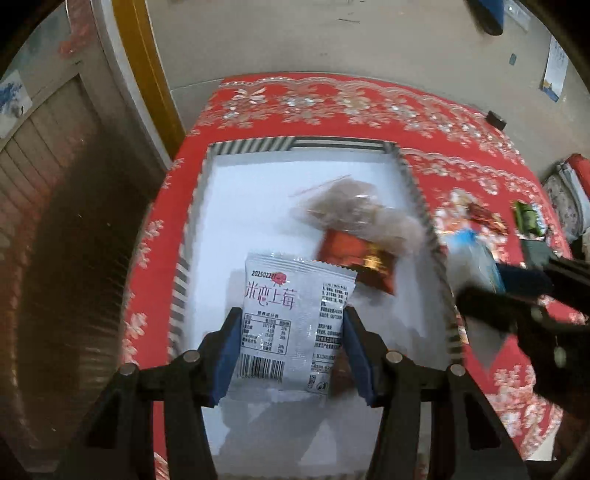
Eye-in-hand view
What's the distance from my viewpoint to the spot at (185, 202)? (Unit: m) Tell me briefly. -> I'd estimate 0.24 m.
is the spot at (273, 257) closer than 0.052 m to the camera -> No.
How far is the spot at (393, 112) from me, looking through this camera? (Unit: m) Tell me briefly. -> It's about 0.34 m away.
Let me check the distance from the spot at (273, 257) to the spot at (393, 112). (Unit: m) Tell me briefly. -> Somewhere around 0.40 m.
